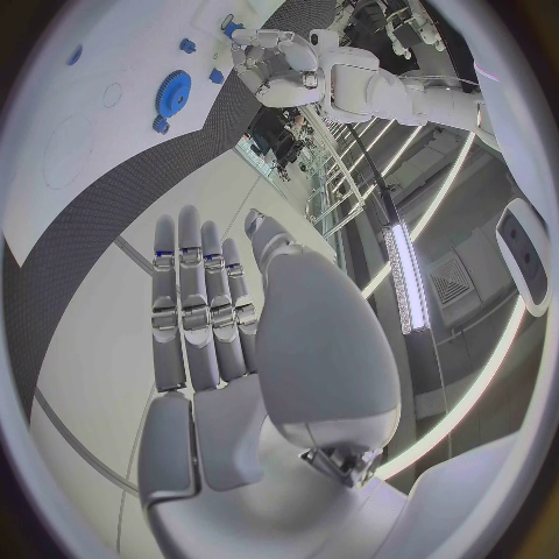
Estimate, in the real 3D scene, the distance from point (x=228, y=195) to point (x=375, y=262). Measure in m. 2.583 metres
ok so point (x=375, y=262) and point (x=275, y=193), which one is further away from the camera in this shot point (x=375, y=262)
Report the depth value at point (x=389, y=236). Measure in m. 0.574 metres
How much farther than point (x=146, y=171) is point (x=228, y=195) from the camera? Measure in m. 1.062 metres
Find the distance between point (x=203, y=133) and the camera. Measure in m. 0.315 metres
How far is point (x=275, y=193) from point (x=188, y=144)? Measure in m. 1.175 metres
